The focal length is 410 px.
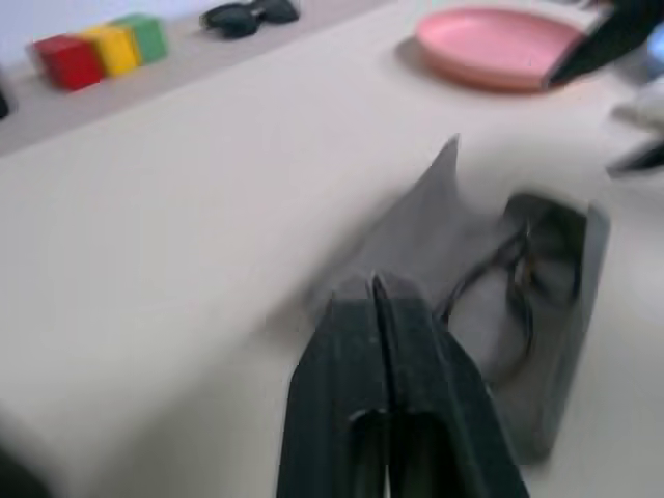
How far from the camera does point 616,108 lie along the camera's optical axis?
37.4 cm

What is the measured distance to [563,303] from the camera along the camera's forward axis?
21.0 centimetres

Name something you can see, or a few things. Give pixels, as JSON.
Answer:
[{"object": "case", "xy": [550, 341]}]

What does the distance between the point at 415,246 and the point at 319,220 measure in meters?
0.063

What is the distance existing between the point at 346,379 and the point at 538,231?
0.722 ft

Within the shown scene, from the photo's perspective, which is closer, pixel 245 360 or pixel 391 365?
pixel 391 365

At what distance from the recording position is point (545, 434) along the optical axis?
16.4 centimetres

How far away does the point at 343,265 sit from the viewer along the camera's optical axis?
22.7 centimetres

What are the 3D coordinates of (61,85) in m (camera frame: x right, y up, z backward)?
(-0.275, 0.169, -0.415)

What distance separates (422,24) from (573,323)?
406 millimetres

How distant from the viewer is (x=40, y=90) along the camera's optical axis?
42.0 cm

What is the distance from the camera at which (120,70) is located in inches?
17.38

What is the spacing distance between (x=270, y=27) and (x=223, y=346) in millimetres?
494

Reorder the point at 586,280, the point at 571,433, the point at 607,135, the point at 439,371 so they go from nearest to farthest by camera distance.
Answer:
the point at 439,371 → the point at 571,433 → the point at 586,280 → the point at 607,135

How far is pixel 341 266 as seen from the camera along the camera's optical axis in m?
0.227

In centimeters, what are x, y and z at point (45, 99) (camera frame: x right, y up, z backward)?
(-28.5, 15.1, -40.5)

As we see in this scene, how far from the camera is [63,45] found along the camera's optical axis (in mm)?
404

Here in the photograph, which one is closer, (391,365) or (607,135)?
(391,365)
